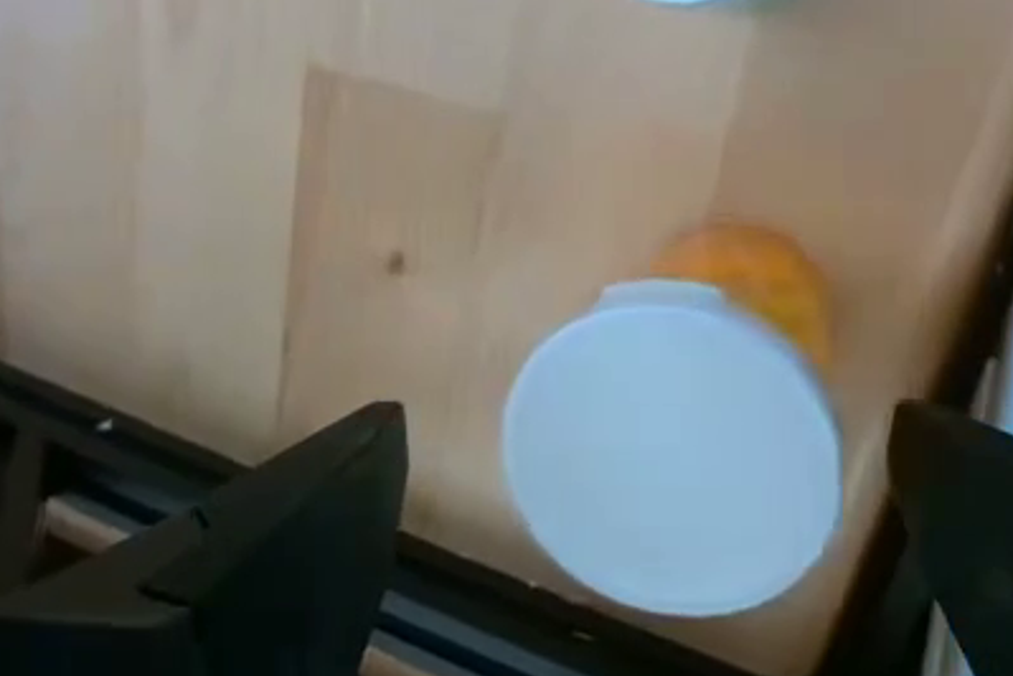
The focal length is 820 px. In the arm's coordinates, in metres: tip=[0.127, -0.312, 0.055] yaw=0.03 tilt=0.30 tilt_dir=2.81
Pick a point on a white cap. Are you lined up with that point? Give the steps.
White cap: pixel (668, 423)
Going straight down, the gripper lands at: (641, 444)
Offset right in the image: about 0.004 m
Offset up in the image: about 0.005 m
Image right, in the arm's axes = (cos(yaw), sin(yaw)) = (cos(0.03), sin(0.03)) = (1.000, 0.030)
Image up, in the arm's axes = (-sin(yaw), cos(yaw)) = (-0.030, 1.000)
Move = offset right * image right + offset up * image up = 0.004 * (1.000, 0.030) + 0.005 * (-0.030, 1.000) = (0.004, 0.005) m
New position = tip + move = (0.127, -0.312) + (0.004, 0.005) = (0.131, -0.307) m
Distance to move = sqrt(0.004^2 + 0.005^2) = 0.006 m
Lined up (within 0.02 m)? 0.006 < 0.02, so yes
